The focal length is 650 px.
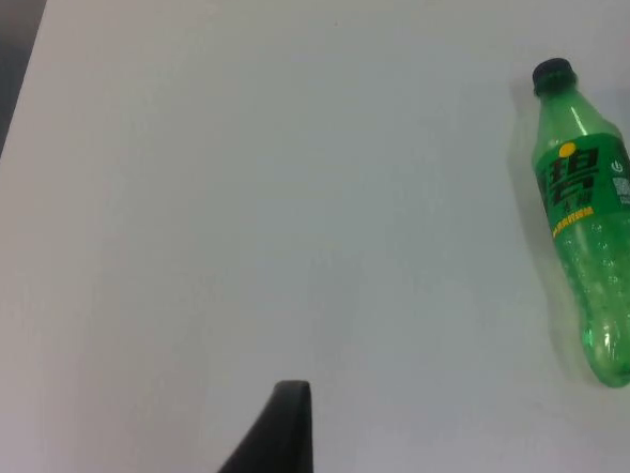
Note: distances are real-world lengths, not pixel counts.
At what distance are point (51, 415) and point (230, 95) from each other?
279 millimetres

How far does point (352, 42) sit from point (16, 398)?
1.239 feet

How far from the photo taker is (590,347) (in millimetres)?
398

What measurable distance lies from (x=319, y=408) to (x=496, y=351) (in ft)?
0.40

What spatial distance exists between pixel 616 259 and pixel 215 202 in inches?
11.00

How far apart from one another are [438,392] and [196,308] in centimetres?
17.3

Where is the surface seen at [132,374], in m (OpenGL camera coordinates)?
(-0.121, -0.091, -0.438)

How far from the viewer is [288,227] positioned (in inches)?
18.97

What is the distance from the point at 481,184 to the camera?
48.6 centimetres

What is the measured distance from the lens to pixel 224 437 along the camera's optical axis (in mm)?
413

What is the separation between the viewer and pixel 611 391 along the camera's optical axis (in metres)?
0.41

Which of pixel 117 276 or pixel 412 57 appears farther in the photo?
pixel 412 57

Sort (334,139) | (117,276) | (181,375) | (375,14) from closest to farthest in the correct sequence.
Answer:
(181,375)
(117,276)
(334,139)
(375,14)

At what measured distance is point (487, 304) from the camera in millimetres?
440

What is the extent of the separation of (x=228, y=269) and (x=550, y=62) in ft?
0.93

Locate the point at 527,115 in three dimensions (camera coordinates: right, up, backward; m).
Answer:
(0.166, 0.095, -0.513)

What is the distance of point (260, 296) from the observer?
0.46m

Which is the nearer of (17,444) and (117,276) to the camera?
(17,444)

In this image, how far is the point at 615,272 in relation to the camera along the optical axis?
1.287 ft

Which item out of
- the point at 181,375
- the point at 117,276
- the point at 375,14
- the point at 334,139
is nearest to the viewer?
the point at 181,375

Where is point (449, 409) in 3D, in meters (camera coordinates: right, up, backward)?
(0.084, -0.108, -0.409)

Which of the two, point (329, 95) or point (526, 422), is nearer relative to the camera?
point (526, 422)

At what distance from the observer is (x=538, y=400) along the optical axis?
40.7 cm
